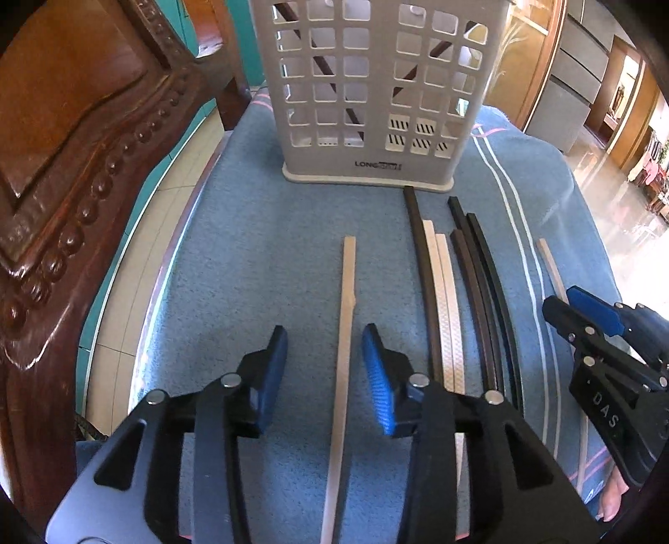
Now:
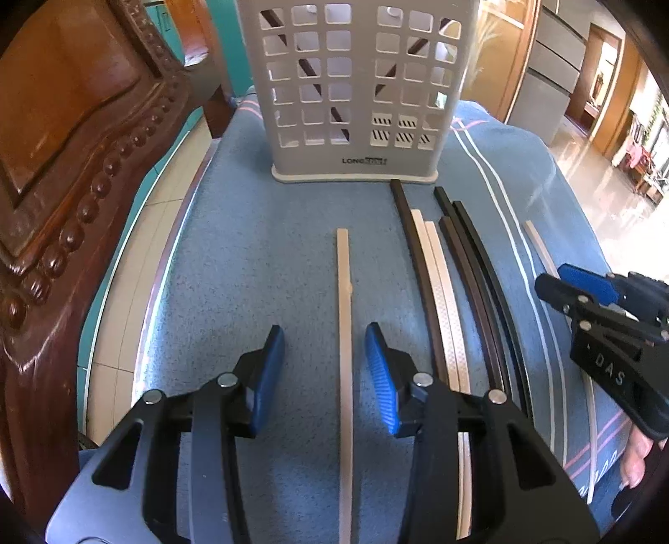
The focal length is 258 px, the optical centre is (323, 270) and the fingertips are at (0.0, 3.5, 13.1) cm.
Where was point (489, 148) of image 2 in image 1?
[508, 158]
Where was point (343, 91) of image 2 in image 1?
[359, 92]
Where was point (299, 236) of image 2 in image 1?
[305, 240]
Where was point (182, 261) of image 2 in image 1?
[183, 262]
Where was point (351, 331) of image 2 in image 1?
[350, 342]
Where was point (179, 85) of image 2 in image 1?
[189, 77]
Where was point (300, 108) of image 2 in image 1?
[314, 107]
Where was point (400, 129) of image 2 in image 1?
[418, 135]
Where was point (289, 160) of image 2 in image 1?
[300, 160]
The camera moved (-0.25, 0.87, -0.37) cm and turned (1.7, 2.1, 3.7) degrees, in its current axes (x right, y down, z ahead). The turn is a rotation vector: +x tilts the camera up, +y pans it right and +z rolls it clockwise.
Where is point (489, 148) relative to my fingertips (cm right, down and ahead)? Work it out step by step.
Match in image 1: (508, 158)
Lens distortion: too large to triangulate
Estimated depth ~ 20.3 cm
Right of the camera ~ 17.2 cm
Down from the camera ~ -12.6 cm
Offset = (right, down, depth) - fingertips = (17.2, -12.6, 20.3) - (0.0, 3.5, 13.1) = (17.2, -16.1, 7.2) cm
Between the fingers? no
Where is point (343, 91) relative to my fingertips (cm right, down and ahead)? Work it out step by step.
Match in image 1: (359, 92)
Lens distortion: too large to triangulate
Estimated depth ~ 12.8 cm
Right of the camera ~ 1.2 cm
Down from the camera ~ -10.8 cm
Offset = (right, down, depth) - fingertips = (1.2, -10.8, 12.8) - (0.0, 3.5, 13.1) = (1.2, -14.3, -0.3) cm
Between the fingers? no
